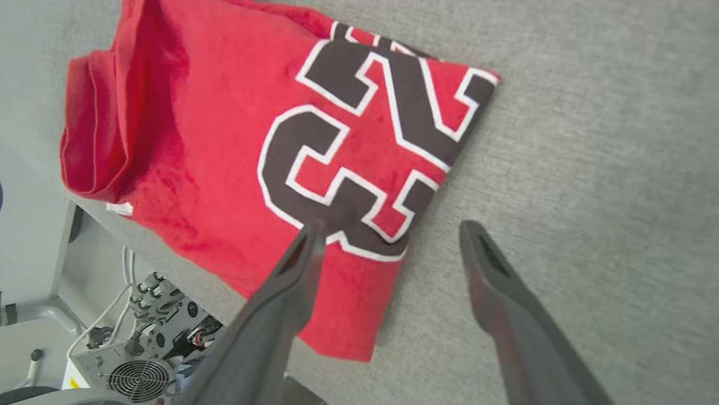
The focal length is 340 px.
Which has the larger depth value, the fan at (142, 374) or the spot at (617, 295)?
the fan at (142, 374)
Which has the larger depth value, the spot at (38, 209) or the spot at (406, 204)?
the spot at (38, 209)
Which has the larger depth value, the garment at (224, 138) or the spot at (383, 176)?
the garment at (224, 138)
Which has the larger depth value, the spot at (94, 137) or the spot at (252, 34)?
the spot at (94, 137)
